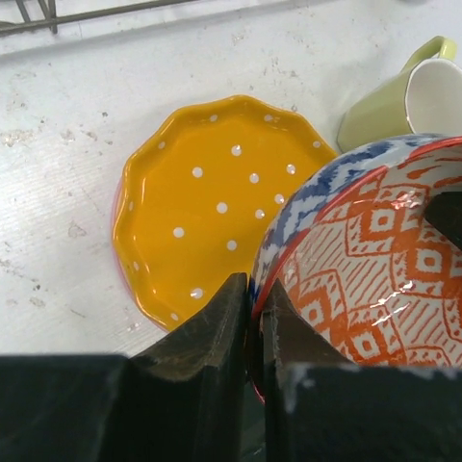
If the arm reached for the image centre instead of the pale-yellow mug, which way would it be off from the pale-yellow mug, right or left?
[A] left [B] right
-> [A]
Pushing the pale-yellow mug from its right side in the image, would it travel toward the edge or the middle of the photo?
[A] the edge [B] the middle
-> [B]
